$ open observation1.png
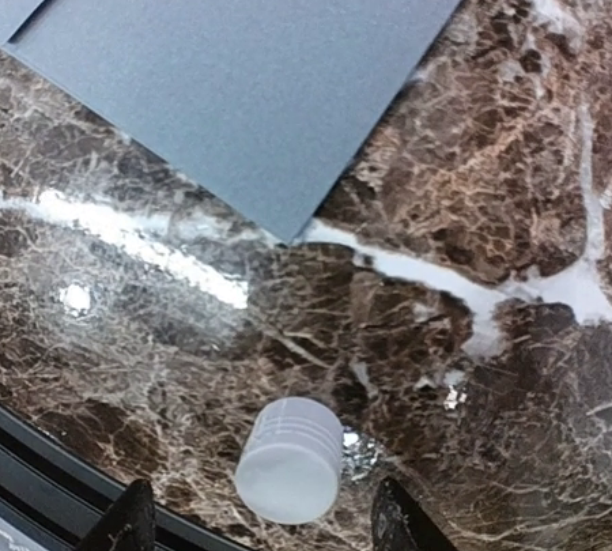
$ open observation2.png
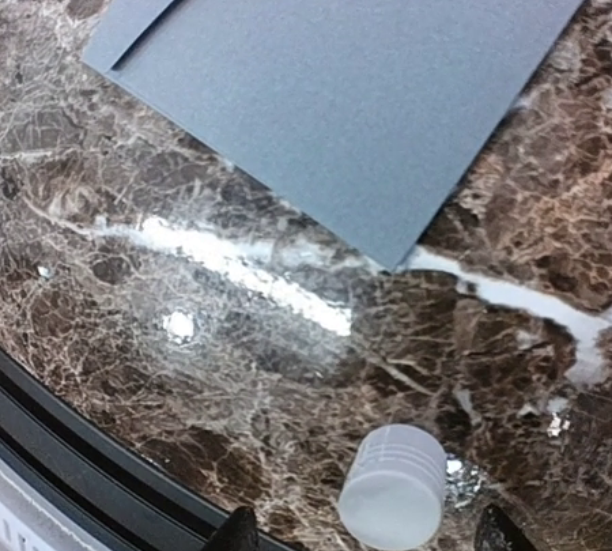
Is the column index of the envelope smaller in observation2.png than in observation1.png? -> no
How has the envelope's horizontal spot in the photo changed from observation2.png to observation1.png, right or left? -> left
